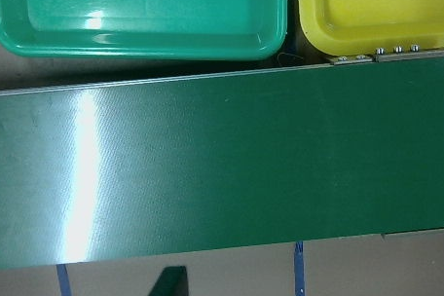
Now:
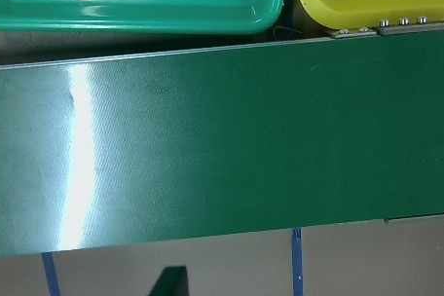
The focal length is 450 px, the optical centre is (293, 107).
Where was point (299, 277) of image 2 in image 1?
[301, 291]
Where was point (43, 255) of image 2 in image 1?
[58, 268]
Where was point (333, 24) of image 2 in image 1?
[333, 51]
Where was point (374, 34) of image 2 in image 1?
[370, 61]
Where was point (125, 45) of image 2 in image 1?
[139, 70]
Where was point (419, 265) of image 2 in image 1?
[416, 279]
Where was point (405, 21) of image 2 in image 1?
[399, 49]
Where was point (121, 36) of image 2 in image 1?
[135, 61]
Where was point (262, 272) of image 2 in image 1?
[266, 285]
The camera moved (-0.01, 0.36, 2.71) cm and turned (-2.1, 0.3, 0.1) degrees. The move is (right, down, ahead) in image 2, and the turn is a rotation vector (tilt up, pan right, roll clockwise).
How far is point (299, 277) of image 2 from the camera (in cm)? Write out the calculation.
In image 1: (301, 291)
Lens distortion: small
Without the rotation = (301, 291) rotated by (2.1, -0.3, -0.1) degrees = (299, 272)
Disparity in y = 272 - 277 = -5 px, too small to triangulate
Depth by eye ≈ 45.8 cm
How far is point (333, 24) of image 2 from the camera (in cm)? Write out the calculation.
In image 1: (333, 51)
Lens distortion: small
Without the rotation = (333, 51) rotated by (2.1, -0.3, -0.1) degrees = (331, 34)
Disparity in y = 34 - 24 = 10 px
Pixels from centre = 34 - 107 = -73 px
Depth = (focal length × move down - pixels from centre × move ahead) / disparity = (450 × 0.36 - (-73) × 2.71) / 10 = (162 - (-197.83)) / 10 = 359.83 / 10 = 36.0 cm
